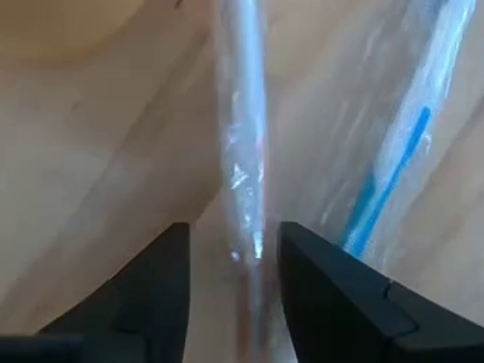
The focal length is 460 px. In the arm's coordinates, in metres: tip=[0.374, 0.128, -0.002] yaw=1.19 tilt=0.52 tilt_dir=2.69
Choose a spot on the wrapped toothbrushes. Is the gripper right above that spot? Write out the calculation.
Wrapped toothbrushes: at (237, 81)
Where the gripper would land: (238, 234)
Offset right in the image ≈ 0.001 m
Offset up in the image ≈ 0.039 m
Image right, in the arm's axes = (cos(yaw), sin(yaw)) = (cos(1.19), sin(1.19)) = (0.372, 0.928)
Image up, in the arm's axes = (-sin(yaw), cos(yaw)) = (-0.928, 0.372)
Move = offset right × image right + offset up × image up = 0.001 × (0.372, 0.928) + 0.039 × (-0.928, 0.372) = (-0.036, 0.015) m
New position = tip + move = (0.374, 0.128) + (-0.036, 0.015) = (0.338, 0.143) m
Distance to move = √((-0.036)² + 0.015²) = 0.039 m
Lined up (within 0.02 m)? 0.039 ≥ 0.02, so no
